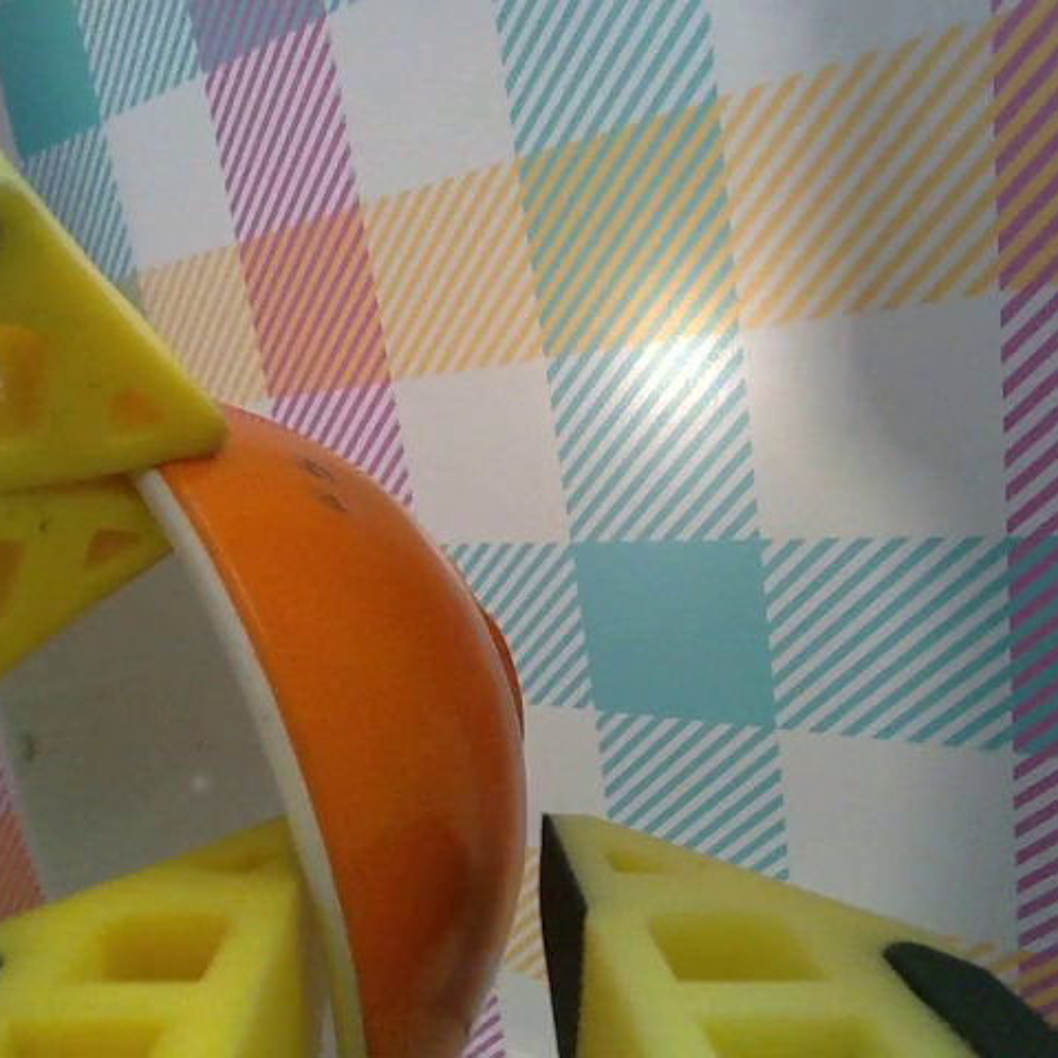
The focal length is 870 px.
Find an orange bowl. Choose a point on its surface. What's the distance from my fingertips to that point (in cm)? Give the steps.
Where the fingertips would meet: pixel (439, 858), depth ≈ 9.3 cm
Orange bowl: pixel (371, 660), depth ≈ 8.3 cm
Ahead = object depth − fingertip depth = 8.3 − 9.3 = -1.0 cm
Right of the fingertips ≈ -0.7 cm
Down from the fingertips ≈ -2.3 cm
Straight-line distance = √(ahead² + right² + down²) = √((-1.0)² + (-0.7)² + (-2.3)²) = 2.6 cm
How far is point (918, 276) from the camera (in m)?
0.307
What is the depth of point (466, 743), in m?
0.092
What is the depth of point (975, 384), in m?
0.307
